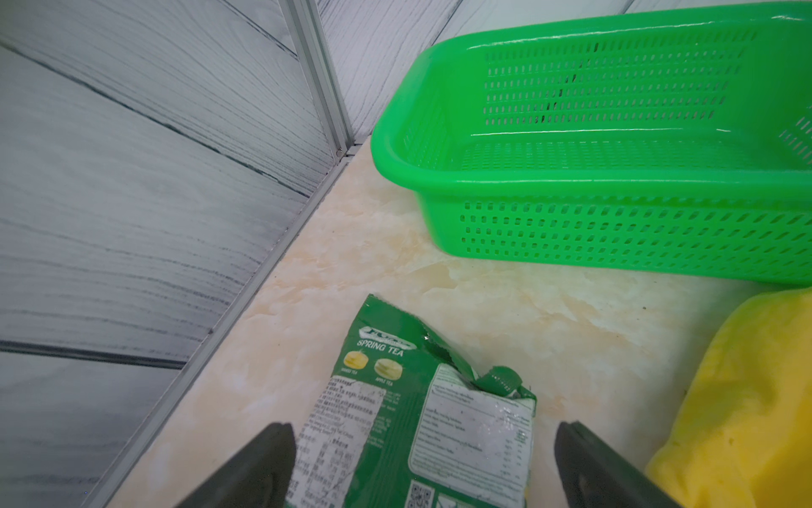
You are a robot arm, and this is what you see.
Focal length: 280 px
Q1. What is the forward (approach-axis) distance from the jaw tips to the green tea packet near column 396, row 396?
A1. That'd be 4.5 cm.

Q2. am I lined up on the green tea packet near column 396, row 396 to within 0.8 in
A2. no

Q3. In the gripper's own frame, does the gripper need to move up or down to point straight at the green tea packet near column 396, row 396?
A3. It's down.

